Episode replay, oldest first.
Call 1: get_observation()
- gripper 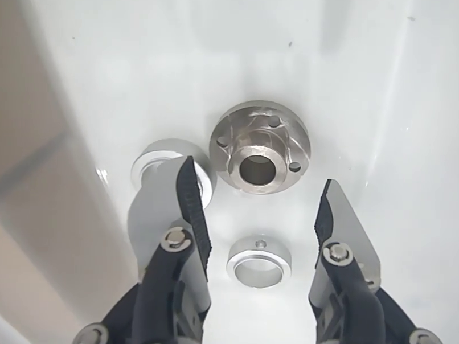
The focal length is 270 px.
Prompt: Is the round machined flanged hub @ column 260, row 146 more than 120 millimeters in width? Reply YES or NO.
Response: NO

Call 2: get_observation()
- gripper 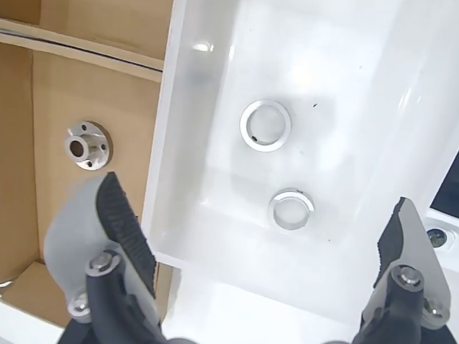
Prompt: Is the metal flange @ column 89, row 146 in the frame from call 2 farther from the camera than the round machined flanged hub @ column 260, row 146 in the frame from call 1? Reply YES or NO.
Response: YES

